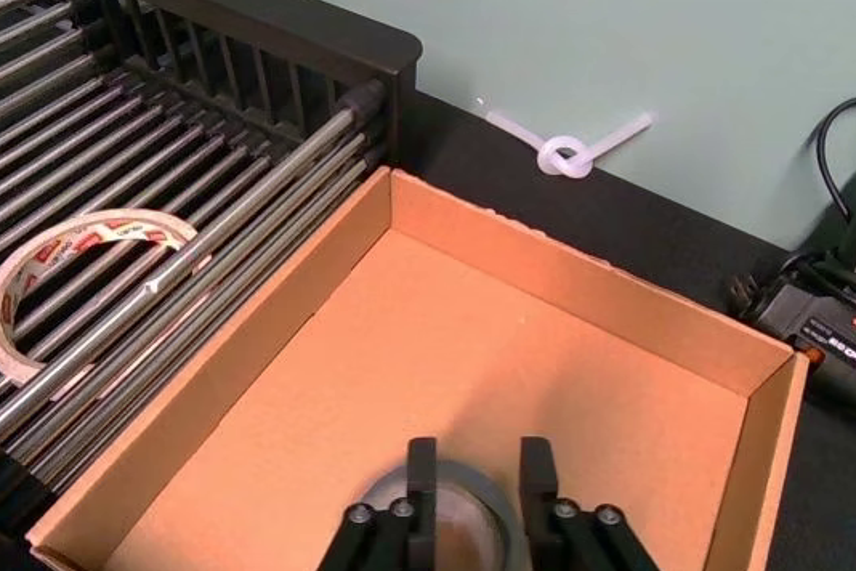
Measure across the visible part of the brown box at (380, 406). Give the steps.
Physical size ≈ 23.1 cm
Endpoints: (147, 407), (797, 405)
Apparent size = sqrt((797 - 147)^2 + (407 - 405)^2) = 650 px
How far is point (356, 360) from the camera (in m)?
0.275
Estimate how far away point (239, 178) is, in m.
0.327
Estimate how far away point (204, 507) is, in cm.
23.2
